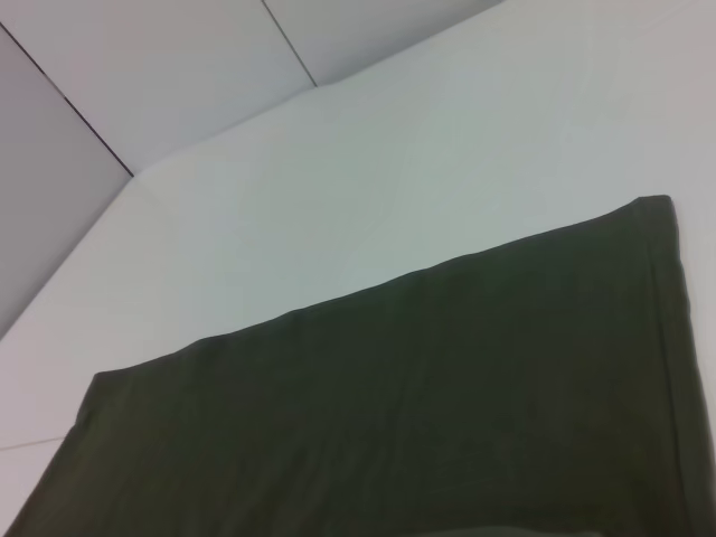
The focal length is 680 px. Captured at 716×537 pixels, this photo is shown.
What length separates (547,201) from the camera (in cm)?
48.9

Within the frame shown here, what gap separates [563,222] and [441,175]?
0.550 feet

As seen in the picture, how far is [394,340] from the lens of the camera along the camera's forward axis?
1.512ft

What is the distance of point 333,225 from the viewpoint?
0.650m

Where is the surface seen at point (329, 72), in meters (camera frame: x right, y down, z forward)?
(-0.052, -0.293, 1.006)

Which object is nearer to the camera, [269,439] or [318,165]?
[269,439]

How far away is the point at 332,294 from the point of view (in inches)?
21.85

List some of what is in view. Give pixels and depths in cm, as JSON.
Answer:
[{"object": "shirt", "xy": [425, 403], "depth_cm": 39.9}, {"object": "tabletop", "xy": [369, 169], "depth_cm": 70.4}]

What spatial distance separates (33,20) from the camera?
1.063 metres

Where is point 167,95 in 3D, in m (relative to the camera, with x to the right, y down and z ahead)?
(-0.319, -0.282, 1.102)

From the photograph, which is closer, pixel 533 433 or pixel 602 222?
pixel 533 433

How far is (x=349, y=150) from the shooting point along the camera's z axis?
770 millimetres

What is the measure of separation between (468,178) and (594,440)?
302 millimetres

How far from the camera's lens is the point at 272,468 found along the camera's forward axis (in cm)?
43.3

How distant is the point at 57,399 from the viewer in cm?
70.2

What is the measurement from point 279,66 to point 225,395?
2.101ft

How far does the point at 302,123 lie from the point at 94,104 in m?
0.427

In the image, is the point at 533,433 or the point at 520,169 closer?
the point at 533,433
